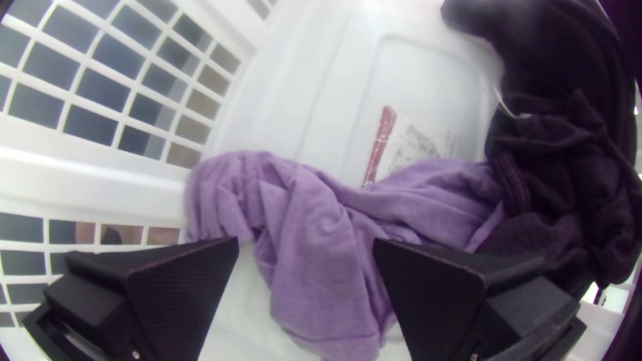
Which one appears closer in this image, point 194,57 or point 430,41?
point 194,57

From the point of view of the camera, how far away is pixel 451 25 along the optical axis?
0.534ft

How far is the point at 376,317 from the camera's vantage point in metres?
0.11

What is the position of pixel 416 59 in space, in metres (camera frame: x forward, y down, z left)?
(0.168, -0.113, -0.101)

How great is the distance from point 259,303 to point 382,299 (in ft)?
0.34

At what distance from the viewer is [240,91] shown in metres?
0.18

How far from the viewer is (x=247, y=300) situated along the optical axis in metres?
0.17

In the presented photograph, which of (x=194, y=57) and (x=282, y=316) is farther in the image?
(x=194, y=57)

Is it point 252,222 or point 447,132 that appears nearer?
point 252,222

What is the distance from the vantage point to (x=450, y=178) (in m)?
0.12

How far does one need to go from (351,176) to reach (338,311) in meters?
0.10

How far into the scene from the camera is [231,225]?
0.13 meters

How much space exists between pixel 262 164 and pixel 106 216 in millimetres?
110

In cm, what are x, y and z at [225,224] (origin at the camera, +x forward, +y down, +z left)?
(13.1, 2.4, 4.7)

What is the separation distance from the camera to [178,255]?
0.06 m

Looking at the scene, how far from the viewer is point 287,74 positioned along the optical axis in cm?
18.1

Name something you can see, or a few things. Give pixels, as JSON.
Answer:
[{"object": "latticed basket wall", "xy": [94, 155]}]

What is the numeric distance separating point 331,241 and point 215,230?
7.4 centimetres
